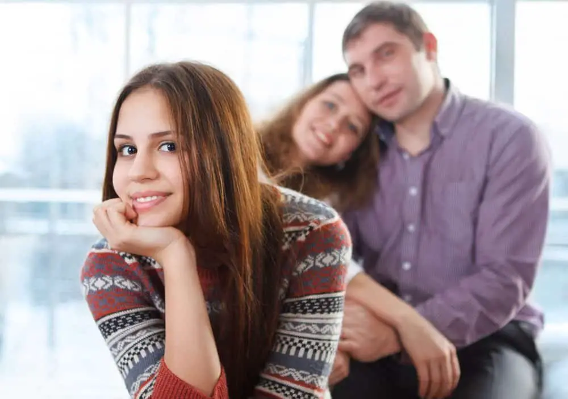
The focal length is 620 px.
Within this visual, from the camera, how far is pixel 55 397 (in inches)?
61.8

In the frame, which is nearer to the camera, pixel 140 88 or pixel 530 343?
pixel 140 88

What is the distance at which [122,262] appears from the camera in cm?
104

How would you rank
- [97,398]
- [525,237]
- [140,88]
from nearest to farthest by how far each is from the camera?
[140,88]
[525,237]
[97,398]

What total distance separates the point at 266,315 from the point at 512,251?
564mm

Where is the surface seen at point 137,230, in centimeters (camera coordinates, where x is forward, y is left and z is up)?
(95, 23, -5)

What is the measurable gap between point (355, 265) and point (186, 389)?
0.55m

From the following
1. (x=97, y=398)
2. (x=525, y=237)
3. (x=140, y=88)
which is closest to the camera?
(x=140, y=88)

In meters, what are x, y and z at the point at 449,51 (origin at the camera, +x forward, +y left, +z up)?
(1.40, -0.38, 0.34)

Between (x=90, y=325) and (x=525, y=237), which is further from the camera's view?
(x=90, y=325)

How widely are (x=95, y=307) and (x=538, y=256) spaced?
2.97 ft

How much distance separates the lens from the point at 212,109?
0.95 m

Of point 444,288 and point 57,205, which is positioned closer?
point 444,288

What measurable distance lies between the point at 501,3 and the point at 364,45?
0.39 metres

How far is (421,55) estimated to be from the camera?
4.42 feet

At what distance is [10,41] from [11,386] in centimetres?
91

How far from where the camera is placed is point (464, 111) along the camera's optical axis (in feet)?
4.40

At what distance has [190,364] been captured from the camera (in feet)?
2.99

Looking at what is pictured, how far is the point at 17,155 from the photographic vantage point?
1.67 metres

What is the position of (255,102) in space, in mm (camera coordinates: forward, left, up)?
(1478, 67, 233)

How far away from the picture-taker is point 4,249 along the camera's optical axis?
5.52 ft

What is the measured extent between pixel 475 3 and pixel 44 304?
4.38 feet

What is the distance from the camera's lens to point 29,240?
5.48 feet
